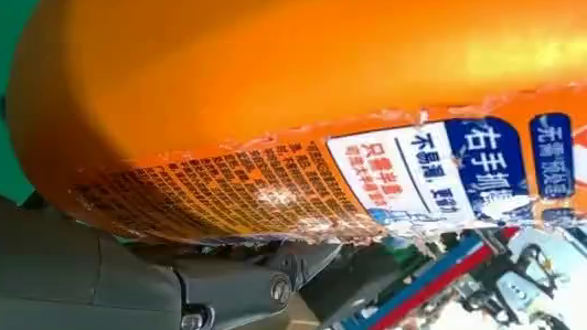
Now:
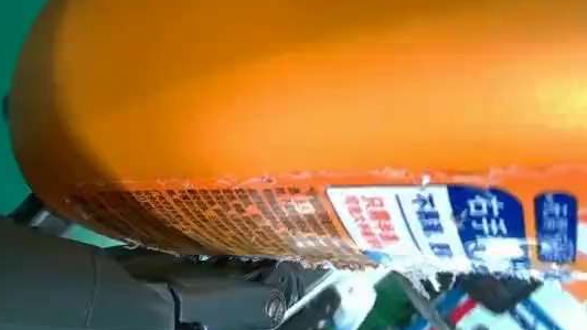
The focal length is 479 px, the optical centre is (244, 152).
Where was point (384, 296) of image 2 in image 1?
hidden
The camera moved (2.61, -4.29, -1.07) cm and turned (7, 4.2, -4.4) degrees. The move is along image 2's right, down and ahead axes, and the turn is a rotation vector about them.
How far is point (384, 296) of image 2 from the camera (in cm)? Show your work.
Same point in image 1: hidden, so can't triangulate
Depth ≈ 235.4 cm
